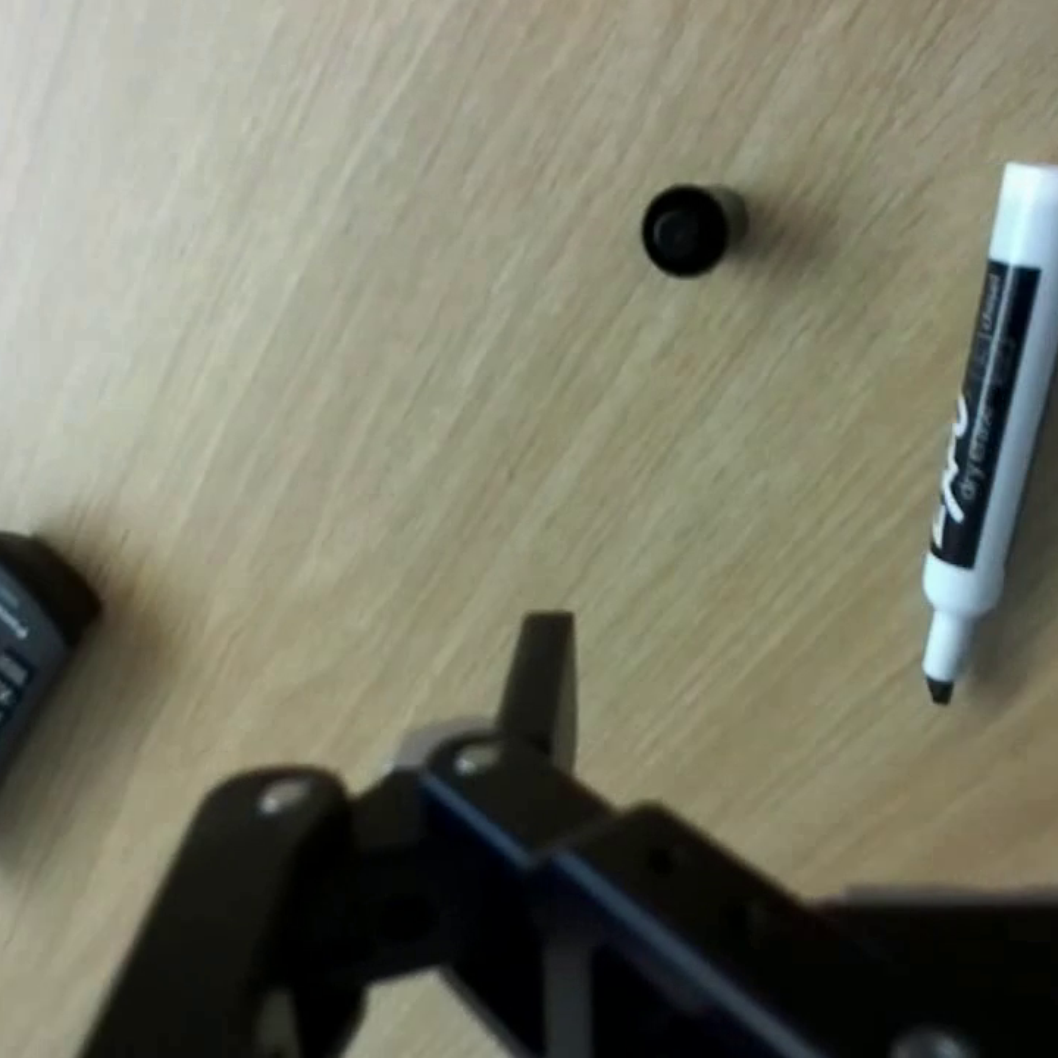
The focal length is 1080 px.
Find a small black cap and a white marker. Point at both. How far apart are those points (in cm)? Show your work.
Small black cap: pixel (692, 215), depth ≈ 20.8 cm
White marker: pixel (1052, 193), depth ≈ 19.3 cm
Difference in the image plane ≈ 6.4 cm
Depth difference = 20.8 − 19.3 = 1.5 cm
Distance = √(difference in the image plane² + depth difference²) = √(6.4² + 1.5²) = 6.6 cm
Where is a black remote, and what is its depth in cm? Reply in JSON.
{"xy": [0, 612], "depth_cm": 31.6}
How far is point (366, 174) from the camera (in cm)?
25.8
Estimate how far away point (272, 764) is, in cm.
33.8
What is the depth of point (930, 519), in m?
0.242
